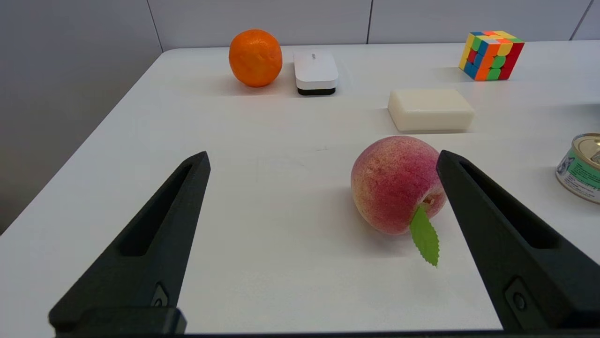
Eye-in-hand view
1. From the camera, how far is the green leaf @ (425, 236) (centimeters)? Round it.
20 centimeters
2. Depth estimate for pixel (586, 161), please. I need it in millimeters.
260 millimeters
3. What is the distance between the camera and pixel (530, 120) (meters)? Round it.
0.38 meters
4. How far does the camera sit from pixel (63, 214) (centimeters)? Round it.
27 centimeters
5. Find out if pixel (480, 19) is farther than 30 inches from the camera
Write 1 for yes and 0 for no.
0
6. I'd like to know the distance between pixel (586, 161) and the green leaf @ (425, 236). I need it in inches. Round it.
7 inches
